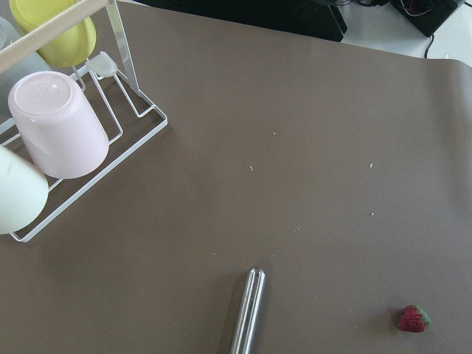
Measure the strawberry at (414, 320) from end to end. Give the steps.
Physical span ≈ 3.2 cm
Edges: (411, 331), (419, 307)
Span in the image = √((419 − 411)² + (331 − 307)²) = 25 px
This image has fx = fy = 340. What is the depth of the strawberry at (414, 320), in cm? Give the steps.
Depth = focal length × physical span / span in the image = 340 × 3.2 / 25 = 43.5 cm
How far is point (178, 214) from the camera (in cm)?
43.2
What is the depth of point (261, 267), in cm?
42.9
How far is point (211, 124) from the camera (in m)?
0.475
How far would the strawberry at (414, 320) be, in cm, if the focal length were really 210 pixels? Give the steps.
Depth = focal length × physical span / span in the image = 210 × 3.2 / 25 = 26.9 cm
